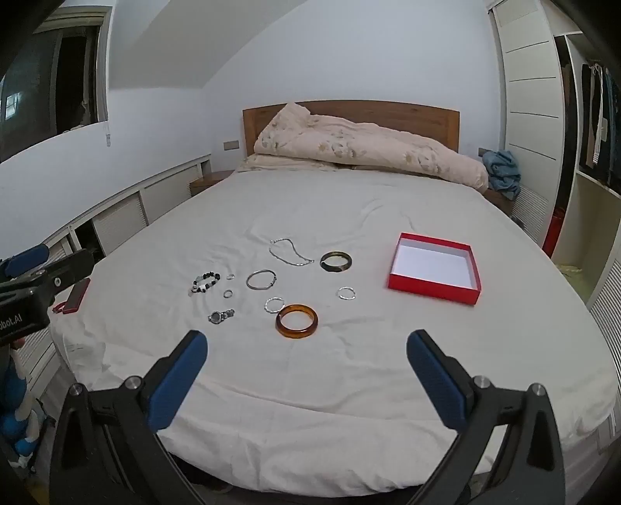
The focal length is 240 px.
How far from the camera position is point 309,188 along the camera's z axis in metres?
1.103

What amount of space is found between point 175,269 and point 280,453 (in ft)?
1.738

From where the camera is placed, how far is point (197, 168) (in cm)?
191.6

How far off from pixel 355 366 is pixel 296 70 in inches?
80.91

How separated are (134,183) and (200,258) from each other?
1.217 m

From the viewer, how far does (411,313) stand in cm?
40.6

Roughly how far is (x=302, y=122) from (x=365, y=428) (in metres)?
1.846

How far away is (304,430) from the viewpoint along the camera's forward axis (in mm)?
245

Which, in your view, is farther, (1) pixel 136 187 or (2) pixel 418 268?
(1) pixel 136 187

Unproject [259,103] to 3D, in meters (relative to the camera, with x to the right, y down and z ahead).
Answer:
(-0.414, -1.353, 1.682)

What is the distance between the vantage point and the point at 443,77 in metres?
1.223

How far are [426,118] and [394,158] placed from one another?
0.631 metres

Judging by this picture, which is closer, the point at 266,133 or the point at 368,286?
the point at 368,286

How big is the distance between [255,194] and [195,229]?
15.03 inches

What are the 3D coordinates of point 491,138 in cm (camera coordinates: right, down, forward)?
(155.8, -104.3, 136.0)

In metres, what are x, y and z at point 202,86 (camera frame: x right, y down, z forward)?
(-0.986, -1.640, 1.628)

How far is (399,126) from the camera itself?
153.5 centimetres

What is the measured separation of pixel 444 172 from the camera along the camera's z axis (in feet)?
4.007

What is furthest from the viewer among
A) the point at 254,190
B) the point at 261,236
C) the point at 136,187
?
the point at 136,187

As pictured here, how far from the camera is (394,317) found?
403 mm

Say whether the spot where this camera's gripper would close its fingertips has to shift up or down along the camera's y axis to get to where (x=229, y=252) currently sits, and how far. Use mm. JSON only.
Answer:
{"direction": "up", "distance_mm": 61}

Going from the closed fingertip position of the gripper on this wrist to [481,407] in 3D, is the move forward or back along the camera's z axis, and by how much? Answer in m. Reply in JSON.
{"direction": "back", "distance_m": 0.079}

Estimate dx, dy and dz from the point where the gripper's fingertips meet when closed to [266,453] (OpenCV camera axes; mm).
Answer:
(-52, 197, 89)

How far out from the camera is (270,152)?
5.034 feet

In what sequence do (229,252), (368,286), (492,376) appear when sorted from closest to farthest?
(492,376), (368,286), (229,252)

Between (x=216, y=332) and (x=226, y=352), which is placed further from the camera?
(x=216, y=332)

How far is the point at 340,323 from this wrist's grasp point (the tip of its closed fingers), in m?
0.290
